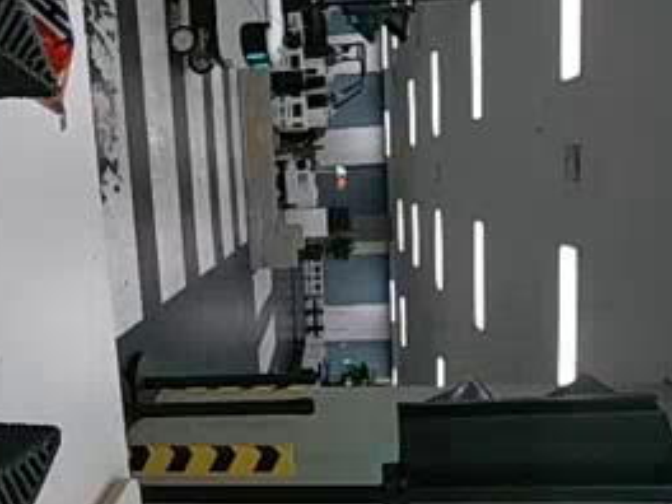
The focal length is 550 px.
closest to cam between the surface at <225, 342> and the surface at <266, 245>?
the surface at <225, 342>
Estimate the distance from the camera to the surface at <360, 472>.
7.3 feet
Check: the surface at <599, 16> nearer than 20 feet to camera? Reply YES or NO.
YES
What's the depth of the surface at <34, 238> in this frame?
1.5 feet
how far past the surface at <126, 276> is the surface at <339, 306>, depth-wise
33.5 feet
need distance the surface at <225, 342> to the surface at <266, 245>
6.9 feet
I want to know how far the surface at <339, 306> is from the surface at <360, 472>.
34.6 feet
